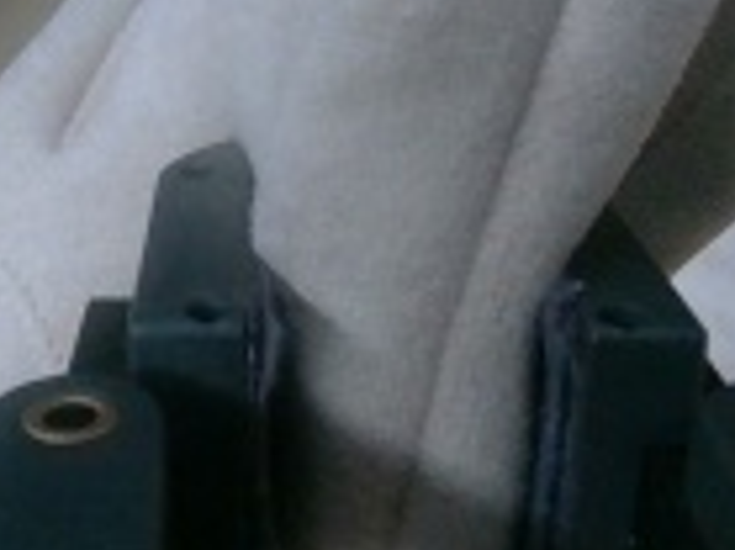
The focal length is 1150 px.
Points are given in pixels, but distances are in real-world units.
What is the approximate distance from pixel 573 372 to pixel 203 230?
2.9 centimetres

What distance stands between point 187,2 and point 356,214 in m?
0.034

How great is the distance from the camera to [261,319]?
81mm

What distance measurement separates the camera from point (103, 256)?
0.111 meters

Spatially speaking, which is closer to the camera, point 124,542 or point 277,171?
point 124,542

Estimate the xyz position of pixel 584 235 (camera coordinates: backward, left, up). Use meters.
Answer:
(-0.088, -0.016, 0.003)

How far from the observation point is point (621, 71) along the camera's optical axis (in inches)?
3.19

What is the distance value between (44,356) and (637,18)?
0.223 feet

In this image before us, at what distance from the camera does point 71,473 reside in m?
0.065

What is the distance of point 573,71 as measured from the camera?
81 millimetres

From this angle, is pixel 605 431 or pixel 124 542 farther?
pixel 605 431

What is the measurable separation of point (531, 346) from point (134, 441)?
32mm

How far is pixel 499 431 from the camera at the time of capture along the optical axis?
0.087 meters

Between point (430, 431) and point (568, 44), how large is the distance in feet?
0.096

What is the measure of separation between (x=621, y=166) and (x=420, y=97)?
0.016 metres

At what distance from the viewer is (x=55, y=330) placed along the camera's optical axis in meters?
0.114

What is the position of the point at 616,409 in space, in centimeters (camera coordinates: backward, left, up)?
(-8.0, -1.6, -0.9)

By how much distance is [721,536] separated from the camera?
2.71 inches

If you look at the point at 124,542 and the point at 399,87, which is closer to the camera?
the point at 124,542

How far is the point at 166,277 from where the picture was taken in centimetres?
8.1

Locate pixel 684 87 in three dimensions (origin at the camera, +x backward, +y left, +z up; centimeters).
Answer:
(-10.0, -2.7, 1.6)
